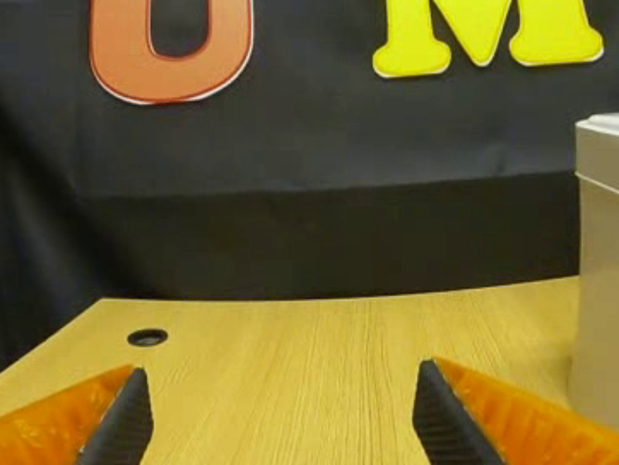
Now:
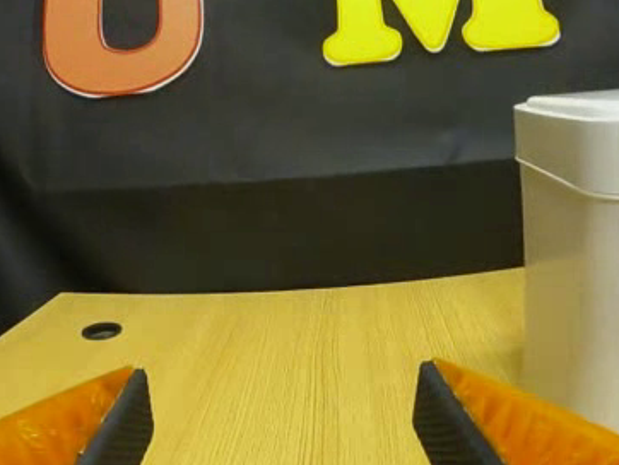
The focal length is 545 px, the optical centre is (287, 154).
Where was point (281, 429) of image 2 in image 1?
[338, 437]
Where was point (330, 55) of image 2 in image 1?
[380, 67]
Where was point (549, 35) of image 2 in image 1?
[593, 50]
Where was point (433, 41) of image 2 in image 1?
[481, 55]
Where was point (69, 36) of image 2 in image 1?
[116, 42]
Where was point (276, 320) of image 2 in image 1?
[323, 329]
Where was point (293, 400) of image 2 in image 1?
[348, 409]
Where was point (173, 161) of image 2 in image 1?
[222, 169]
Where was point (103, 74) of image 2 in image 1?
[151, 81]
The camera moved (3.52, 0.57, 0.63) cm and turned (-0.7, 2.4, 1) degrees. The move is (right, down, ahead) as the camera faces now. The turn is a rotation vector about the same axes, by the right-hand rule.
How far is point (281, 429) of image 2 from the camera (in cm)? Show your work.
In image 1: (338, 437)
Lens distortion: too large to triangulate
Depth by eye ≈ 39.0 cm
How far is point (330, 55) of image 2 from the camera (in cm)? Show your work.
In image 1: (380, 67)
Lens distortion: too large to triangulate
Depth by eye ≈ 72.9 cm
